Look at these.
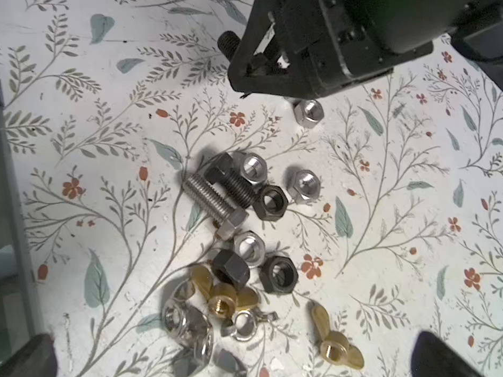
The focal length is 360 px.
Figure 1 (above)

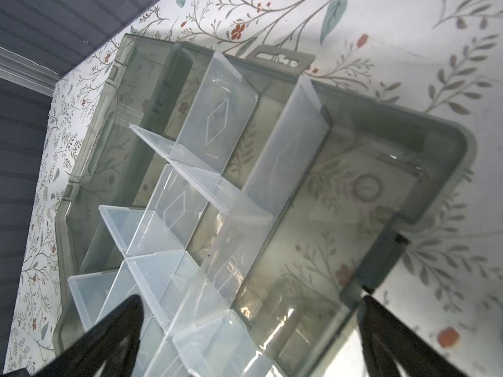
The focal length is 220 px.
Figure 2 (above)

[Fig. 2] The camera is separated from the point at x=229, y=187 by 16.9 cm.
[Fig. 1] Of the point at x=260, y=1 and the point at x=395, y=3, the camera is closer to the point at x=395, y=3.
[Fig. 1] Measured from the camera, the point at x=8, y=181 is 18.0 cm away.
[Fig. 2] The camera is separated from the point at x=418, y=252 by 11.4 cm.
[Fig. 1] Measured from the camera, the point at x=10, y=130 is 23.1 cm away.
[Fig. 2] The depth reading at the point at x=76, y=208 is 34.3 cm.
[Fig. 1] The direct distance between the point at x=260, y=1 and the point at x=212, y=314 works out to 18.4 cm.
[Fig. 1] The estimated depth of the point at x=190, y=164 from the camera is 27.5 cm.
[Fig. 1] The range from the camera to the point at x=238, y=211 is 25.2 cm.
